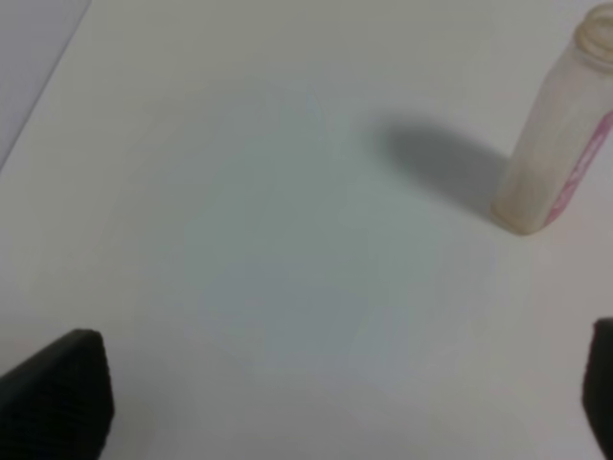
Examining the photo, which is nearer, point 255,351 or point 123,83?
point 255,351

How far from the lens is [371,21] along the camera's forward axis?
55.8 centimetres

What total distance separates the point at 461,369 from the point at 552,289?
0.275ft

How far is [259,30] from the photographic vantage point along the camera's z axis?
55.0 cm

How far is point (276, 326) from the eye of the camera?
0.35 meters

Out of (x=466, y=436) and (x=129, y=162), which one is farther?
(x=129, y=162)

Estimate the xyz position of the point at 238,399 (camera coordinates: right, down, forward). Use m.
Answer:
(-0.036, 0.094, 0.319)

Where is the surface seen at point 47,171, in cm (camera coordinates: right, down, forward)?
(-19.1, -4.1, 43.4)

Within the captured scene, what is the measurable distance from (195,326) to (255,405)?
62 millimetres

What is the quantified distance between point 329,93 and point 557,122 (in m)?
0.21

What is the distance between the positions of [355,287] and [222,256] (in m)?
0.09

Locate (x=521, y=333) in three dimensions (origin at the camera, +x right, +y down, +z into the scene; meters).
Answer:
(0.127, 0.062, 0.344)

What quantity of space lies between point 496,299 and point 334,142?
0.563 feet

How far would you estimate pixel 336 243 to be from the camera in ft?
1.27

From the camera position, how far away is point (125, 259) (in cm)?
38.2

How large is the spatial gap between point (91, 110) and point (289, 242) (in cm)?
21.5

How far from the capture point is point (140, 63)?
0.52m

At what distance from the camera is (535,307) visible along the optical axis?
0.36m

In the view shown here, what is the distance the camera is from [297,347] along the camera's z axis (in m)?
0.34

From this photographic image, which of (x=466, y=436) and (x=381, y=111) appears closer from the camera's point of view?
(x=466, y=436)

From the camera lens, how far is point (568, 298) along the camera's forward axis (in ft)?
1.18
